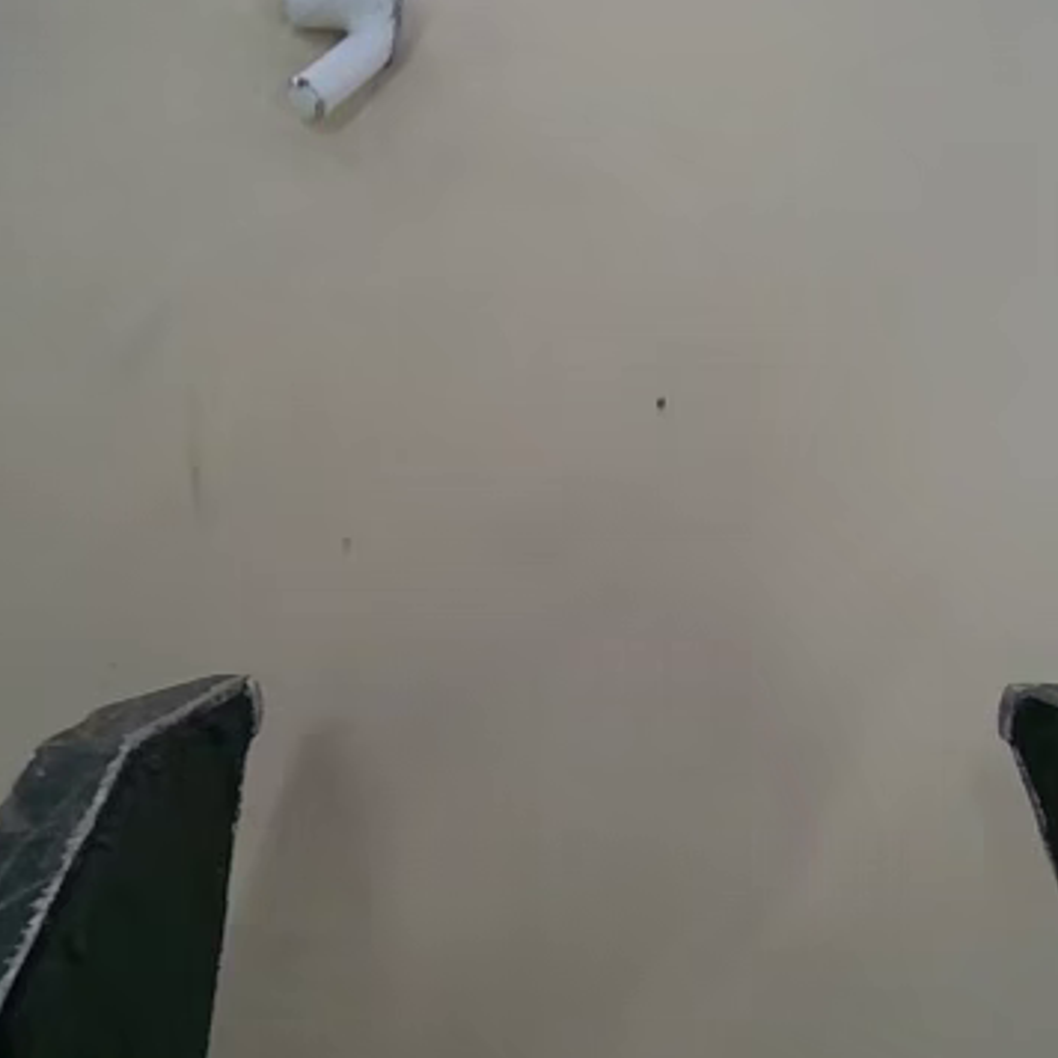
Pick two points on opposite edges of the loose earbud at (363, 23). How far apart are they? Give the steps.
Real size ≈ 1.5 cm
Edges: (298, 30), (401, 20)
Apparent size = √((401 - 298)² + (30 - 20)²) = 103 px
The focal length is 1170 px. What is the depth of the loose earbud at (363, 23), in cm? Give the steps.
Distance from the camera = focal length × real size / apparent size = 1170 × 1.5 / 103 = 17.0 cm
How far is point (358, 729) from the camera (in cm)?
12.1
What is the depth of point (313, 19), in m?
0.166
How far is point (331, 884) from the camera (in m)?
0.112
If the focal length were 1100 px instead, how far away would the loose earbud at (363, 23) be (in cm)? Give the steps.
Distance from the camera = focal length × real size / apparent size = 1100 × 1.5 / 103 = 16.0 cm
